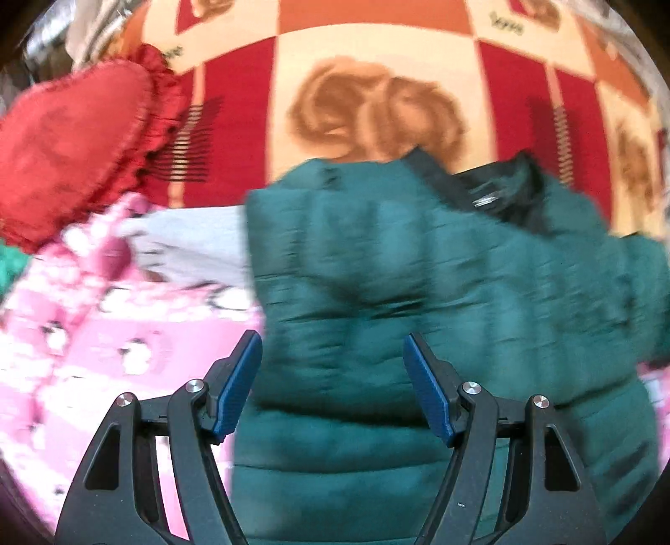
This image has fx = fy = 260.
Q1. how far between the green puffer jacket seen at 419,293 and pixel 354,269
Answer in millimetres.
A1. 48 millimetres.

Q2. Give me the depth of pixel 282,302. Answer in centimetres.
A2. 17.1 centimetres.

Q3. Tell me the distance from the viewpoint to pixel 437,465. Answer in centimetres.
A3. 10.6 centimetres.

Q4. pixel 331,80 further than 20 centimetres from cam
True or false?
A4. True.

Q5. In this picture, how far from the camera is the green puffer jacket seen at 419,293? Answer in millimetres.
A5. 168 millimetres.

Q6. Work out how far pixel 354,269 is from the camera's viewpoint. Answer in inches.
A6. 7.0 inches.

